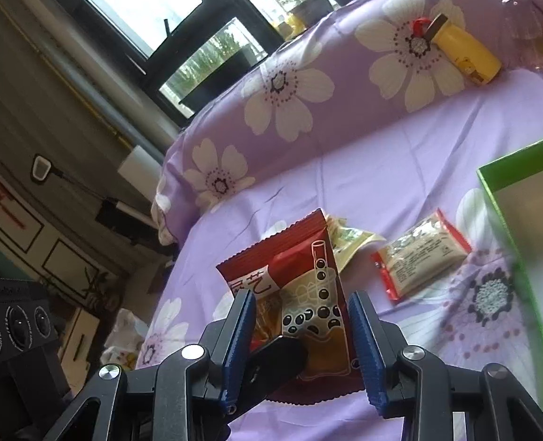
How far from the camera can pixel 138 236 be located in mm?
1447

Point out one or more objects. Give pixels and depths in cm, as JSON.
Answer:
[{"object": "green box", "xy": [515, 169], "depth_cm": 18.5}]

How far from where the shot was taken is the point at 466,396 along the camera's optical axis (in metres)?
0.056

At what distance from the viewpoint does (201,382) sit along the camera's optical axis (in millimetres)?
71

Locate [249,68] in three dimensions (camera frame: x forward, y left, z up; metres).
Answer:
(1.234, 0.116, 0.712)

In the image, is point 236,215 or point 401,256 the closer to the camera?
point 401,256

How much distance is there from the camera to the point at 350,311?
0.355 ft

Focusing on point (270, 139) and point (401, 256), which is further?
point (270, 139)

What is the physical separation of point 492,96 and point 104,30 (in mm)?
1623

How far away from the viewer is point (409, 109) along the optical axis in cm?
45.7

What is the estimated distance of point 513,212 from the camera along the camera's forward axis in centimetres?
21.3

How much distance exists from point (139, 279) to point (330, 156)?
6.777 feet

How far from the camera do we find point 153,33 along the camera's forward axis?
1143 millimetres

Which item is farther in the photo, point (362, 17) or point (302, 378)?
point (362, 17)

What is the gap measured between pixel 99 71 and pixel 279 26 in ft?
2.964

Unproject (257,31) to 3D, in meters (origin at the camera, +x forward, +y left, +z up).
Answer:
(1.037, 0.077, 0.791)

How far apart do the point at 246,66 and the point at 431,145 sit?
112.0 centimetres

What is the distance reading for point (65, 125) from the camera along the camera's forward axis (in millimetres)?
1229
